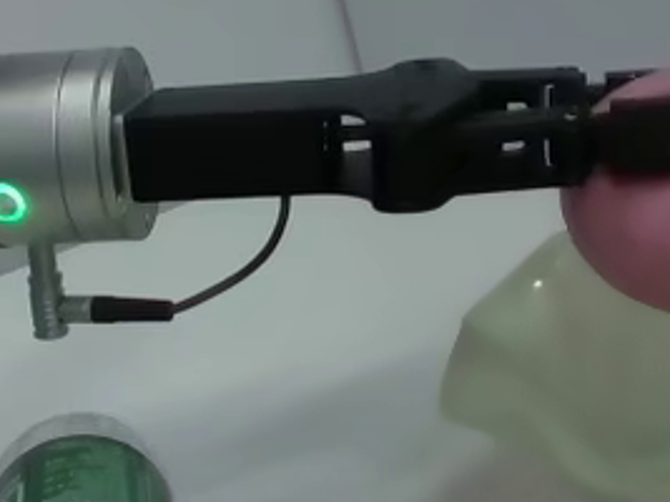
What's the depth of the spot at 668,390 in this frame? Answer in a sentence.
The estimated depth of the spot at 668,390 from the camera is 512 millimetres.
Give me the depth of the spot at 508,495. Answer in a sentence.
From where the picture was taken, the spot at 508,495 is about 492 millimetres away.
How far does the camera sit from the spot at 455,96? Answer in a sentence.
The spot at 455,96 has a depth from the camera of 392 millimetres.
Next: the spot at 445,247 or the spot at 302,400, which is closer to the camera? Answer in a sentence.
The spot at 445,247 and the spot at 302,400 differ in depth, and the closer of them is the spot at 302,400.
